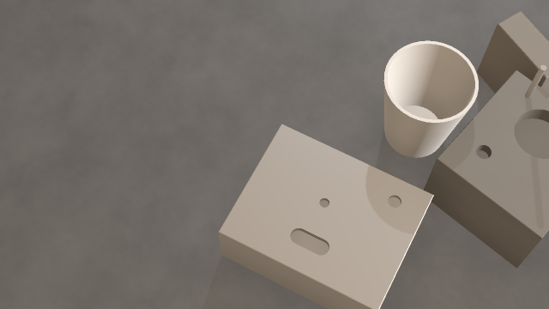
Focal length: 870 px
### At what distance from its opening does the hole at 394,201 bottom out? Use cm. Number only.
0.4

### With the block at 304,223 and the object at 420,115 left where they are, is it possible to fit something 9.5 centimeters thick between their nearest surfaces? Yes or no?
no

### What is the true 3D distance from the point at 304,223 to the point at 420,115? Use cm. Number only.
18.6

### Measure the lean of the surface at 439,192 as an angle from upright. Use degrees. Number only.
0

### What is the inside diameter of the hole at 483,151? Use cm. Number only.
1.3

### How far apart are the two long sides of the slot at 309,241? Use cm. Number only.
1.4

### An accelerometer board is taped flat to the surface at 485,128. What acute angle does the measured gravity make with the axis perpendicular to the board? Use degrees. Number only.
0

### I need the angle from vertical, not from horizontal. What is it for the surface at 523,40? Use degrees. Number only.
90

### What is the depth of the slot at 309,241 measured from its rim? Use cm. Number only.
0.6

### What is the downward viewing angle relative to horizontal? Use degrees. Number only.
64

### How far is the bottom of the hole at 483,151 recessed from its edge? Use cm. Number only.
1.1

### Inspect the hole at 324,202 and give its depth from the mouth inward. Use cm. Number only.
0.5

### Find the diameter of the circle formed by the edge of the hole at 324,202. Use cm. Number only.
0.9

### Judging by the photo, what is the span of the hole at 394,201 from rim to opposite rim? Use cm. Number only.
1.2

